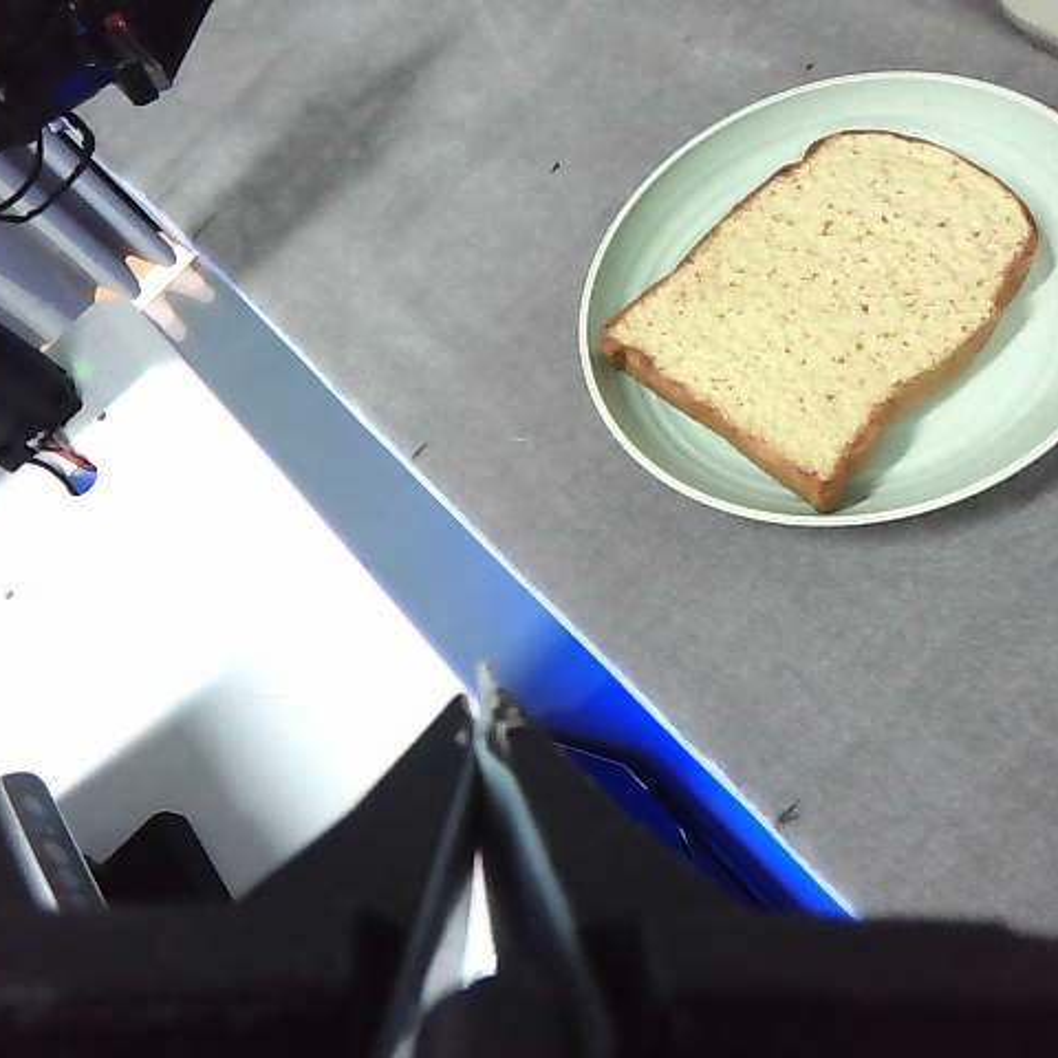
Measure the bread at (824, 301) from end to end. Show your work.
Actual size: about 14.0 cm
Endpoints: (710, 426), (958, 157)
Size in pixels = sqrt((958 - 710)^2 + (426 - 157)^2) = 366 px
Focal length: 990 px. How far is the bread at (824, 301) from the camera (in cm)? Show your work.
Depth = focal length * actual size / size in pixels = 990 * 14.0 / 366 = 37.9 cm
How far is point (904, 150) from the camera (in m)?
0.389
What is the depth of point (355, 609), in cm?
42.7
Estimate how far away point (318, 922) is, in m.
0.058
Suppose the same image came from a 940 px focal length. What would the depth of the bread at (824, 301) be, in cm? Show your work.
Depth = focal length * actual size / size in pixels = 940 * 14.0 / 366 = 36.0 cm
